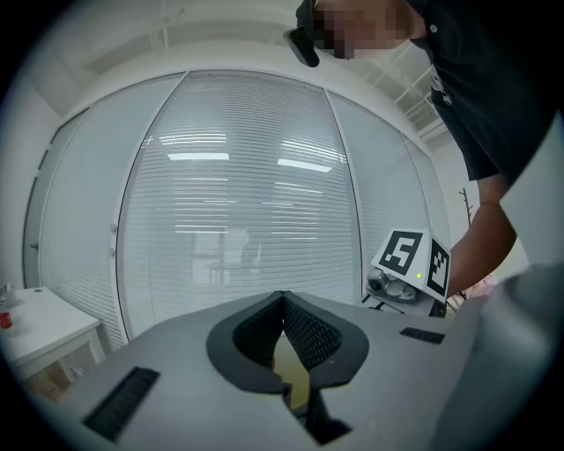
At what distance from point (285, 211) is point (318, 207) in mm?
153

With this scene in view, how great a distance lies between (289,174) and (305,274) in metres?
0.428

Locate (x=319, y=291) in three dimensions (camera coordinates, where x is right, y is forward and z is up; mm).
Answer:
(154, 514, -266)

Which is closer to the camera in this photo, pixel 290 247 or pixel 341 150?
pixel 290 247

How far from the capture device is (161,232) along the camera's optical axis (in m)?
0.399

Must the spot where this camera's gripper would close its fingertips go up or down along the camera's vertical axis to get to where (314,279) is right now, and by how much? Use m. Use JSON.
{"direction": "down", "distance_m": 0.161}

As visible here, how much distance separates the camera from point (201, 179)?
0.467 m

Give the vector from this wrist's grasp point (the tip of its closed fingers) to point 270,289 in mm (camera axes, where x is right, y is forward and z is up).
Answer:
(-51, 360, -178)

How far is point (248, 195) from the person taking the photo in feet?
1.660

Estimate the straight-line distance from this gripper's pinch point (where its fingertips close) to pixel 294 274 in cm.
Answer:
41.5

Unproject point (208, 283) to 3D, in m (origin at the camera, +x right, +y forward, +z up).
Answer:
(-0.264, 0.421, -0.200)

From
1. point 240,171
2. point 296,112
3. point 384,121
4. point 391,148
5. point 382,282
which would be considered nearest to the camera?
point 382,282

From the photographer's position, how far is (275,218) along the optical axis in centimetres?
51.8

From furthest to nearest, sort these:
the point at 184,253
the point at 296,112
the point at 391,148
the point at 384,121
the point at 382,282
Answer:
the point at 384,121 > the point at 391,148 > the point at 296,112 > the point at 184,253 > the point at 382,282

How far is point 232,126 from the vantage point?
536 mm

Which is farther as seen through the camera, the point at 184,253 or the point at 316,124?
the point at 316,124

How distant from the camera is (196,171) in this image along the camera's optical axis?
46.6cm

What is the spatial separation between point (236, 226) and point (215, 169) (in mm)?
257

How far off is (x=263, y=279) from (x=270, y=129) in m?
0.695

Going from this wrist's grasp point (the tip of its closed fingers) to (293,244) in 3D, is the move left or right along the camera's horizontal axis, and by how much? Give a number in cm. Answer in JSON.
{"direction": "right", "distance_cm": 3.7}

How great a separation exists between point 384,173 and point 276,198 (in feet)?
2.677

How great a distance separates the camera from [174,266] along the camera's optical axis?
39.6 centimetres

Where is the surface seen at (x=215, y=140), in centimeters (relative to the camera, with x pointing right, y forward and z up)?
(-30.3, 50.4, 39.5)

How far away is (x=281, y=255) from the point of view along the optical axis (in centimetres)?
50.1

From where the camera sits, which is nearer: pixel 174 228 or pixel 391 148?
pixel 174 228

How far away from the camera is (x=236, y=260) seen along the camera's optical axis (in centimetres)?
45.9

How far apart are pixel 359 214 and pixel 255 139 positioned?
62.4 cm
